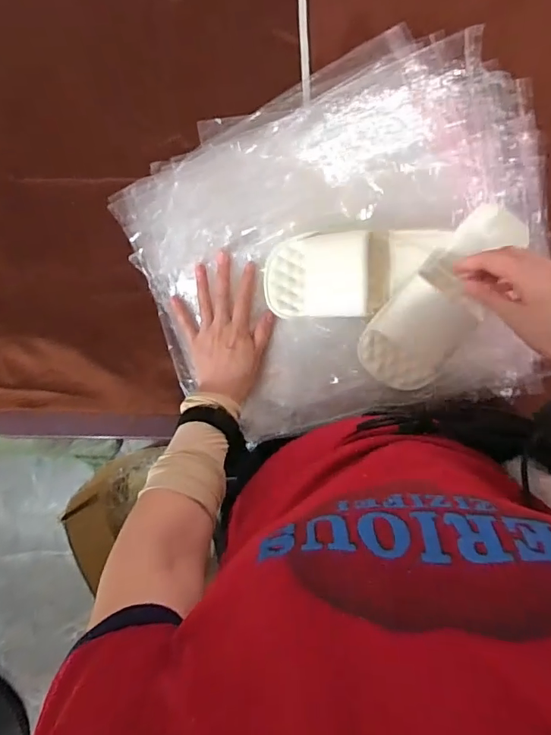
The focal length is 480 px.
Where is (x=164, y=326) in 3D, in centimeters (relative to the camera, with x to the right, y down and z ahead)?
(-14.1, -5.2, 60.7)

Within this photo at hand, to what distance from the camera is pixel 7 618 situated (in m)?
1.55

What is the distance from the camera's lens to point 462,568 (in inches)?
10.10

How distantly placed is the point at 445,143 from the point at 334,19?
8.68 inches

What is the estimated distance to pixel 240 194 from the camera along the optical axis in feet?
1.84

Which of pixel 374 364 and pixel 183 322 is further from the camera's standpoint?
pixel 183 322

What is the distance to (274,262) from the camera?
55.5 cm

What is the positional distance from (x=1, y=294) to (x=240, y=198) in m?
0.37

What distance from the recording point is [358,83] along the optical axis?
0.52 meters

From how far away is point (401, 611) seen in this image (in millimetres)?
241

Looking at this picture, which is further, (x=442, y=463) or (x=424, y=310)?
(x=424, y=310)

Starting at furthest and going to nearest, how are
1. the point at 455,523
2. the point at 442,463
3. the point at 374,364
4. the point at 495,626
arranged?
the point at 374,364 → the point at 442,463 → the point at 455,523 → the point at 495,626

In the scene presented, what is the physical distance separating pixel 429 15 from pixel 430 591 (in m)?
0.64

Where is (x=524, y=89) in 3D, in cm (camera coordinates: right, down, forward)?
(28.5, -31.9, 54.7)

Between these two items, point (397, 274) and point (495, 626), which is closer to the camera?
point (495, 626)

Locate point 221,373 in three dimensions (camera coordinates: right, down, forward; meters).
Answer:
(-0.064, 0.008, 0.566)

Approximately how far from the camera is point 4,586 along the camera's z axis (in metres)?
1.53

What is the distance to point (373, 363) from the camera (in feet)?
1.77

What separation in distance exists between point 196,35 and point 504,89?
367mm

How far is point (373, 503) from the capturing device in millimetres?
303

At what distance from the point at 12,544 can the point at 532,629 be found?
1.67m

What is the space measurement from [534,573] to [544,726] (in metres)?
0.07

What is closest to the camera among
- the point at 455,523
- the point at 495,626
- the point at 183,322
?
the point at 495,626
